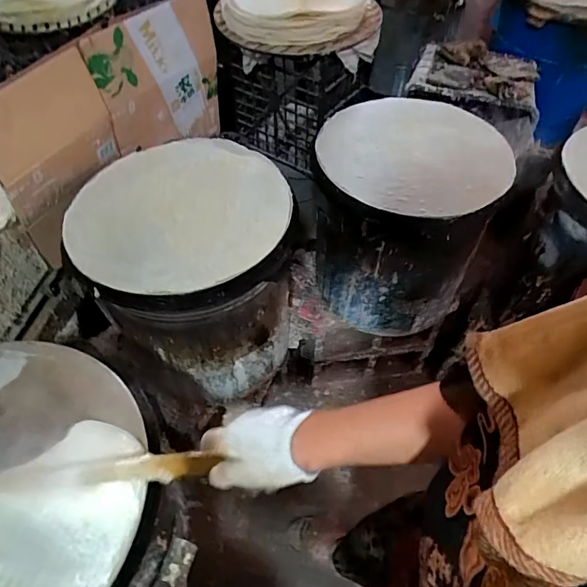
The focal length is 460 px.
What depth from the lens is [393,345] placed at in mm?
1297

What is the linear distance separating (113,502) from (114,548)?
0.046 metres

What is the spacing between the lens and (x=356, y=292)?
102.0cm

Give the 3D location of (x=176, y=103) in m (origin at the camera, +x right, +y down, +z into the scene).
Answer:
(-0.271, -0.439, 1.053)

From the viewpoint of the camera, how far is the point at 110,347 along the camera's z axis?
1044 millimetres

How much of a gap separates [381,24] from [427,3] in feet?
0.537

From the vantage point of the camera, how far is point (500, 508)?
0.693 ft

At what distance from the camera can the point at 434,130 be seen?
91.2 cm

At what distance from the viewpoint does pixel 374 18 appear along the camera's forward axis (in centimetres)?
119.2

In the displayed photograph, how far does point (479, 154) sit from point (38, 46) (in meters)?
1.400

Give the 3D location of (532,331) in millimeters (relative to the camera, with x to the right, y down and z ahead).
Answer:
(125, 20, 239)

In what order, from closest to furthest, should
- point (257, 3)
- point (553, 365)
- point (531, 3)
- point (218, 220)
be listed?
point (553, 365) < point (218, 220) < point (531, 3) < point (257, 3)

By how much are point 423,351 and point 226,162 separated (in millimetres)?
853

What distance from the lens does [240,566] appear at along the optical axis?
1178mm

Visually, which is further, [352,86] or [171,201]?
[352,86]

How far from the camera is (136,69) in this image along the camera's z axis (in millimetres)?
932

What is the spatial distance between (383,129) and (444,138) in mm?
121

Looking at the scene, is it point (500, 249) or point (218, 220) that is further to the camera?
point (500, 249)

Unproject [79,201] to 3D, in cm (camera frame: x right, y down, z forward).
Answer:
(-35.9, -15.4, 76.5)

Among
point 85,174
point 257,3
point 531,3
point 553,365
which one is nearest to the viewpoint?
point 553,365

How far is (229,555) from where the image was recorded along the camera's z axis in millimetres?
1185

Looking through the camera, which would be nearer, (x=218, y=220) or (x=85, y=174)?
(x=218, y=220)

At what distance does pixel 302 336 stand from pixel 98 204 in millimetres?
531
